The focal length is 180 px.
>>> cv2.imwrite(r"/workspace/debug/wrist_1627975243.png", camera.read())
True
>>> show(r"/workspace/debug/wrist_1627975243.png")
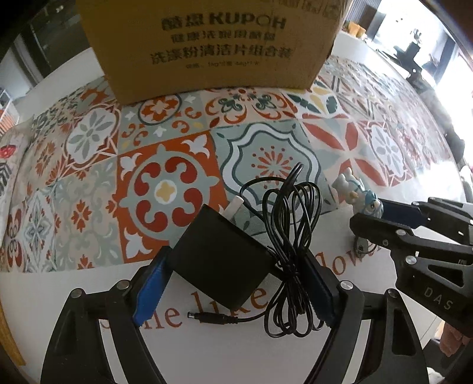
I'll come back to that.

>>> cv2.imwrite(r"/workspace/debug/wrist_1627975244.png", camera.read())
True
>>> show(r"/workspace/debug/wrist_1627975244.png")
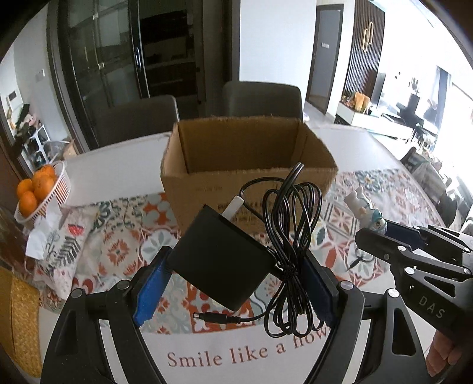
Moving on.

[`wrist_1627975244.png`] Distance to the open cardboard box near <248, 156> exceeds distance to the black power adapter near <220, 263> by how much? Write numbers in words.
Twenty-six centimetres
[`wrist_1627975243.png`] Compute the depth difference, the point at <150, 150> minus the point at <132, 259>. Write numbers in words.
Three centimetres
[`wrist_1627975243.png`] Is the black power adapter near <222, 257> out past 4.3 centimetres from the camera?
Yes
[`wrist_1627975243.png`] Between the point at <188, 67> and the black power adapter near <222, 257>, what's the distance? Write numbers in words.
Seventeen centimetres
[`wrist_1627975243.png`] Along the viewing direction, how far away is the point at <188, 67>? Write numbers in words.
Thirteen centimetres
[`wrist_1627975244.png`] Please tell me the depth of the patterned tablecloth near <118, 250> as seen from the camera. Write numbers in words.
Twenty-nine centimetres
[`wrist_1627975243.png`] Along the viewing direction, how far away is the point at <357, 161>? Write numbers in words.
Sixteen centimetres
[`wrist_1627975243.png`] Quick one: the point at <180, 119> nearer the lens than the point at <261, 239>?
No
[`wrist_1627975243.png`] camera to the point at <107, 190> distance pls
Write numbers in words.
Thirteen centimetres
